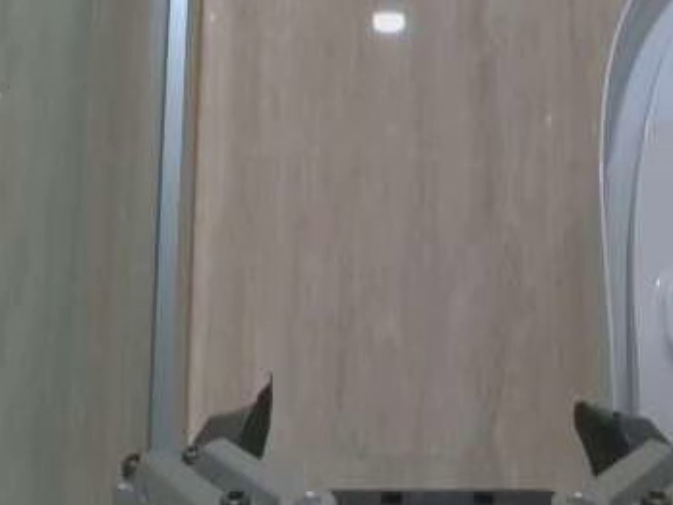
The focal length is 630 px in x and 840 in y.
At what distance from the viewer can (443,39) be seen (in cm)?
70.5

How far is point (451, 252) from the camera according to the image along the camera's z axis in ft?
2.29

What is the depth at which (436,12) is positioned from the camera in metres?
0.71

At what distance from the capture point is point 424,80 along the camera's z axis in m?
0.71
